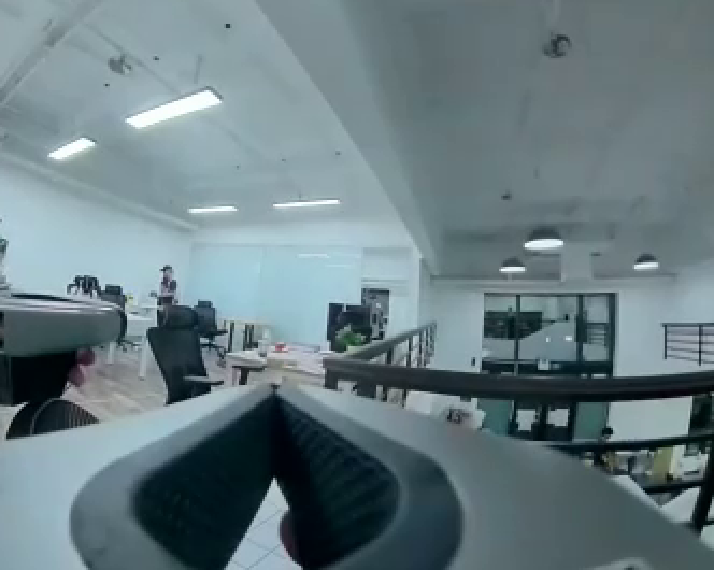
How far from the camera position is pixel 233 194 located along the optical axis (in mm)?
5824

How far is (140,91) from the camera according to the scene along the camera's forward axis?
296.8 centimetres

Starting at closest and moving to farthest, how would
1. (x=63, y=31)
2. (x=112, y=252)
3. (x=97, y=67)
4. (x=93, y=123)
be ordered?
(x=63, y=31)
(x=97, y=67)
(x=93, y=123)
(x=112, y=252)

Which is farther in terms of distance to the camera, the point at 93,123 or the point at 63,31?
the point at 93,123

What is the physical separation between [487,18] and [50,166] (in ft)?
20.884

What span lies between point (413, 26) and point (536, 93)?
1.565 m

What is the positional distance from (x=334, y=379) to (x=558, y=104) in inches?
142.58

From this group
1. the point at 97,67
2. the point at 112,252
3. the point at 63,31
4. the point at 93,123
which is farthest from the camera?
the point at 112,252

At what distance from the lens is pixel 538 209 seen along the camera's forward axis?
5782mm

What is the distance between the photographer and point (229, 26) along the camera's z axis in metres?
2.204

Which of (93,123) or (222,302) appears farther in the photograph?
(222,302)

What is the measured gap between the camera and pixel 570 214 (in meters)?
5.784

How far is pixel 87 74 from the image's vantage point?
2.459 meters

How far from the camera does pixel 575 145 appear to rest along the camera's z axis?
373.9 centimetres

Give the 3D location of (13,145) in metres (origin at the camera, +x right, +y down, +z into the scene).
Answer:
(-5.225, -1.994, 2.970)

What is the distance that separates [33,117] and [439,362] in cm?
954.6

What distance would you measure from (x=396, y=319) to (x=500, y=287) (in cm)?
303.7

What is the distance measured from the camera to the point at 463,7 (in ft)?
6.446

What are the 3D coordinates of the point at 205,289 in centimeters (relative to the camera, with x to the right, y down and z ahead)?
(-273.6, 14.2, 554.7)

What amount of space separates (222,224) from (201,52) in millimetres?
3573

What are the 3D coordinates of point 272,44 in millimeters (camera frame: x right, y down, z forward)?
(-720, -2278, 2495)

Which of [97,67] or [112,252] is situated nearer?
[97,67]

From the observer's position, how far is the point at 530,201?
548.9 cm
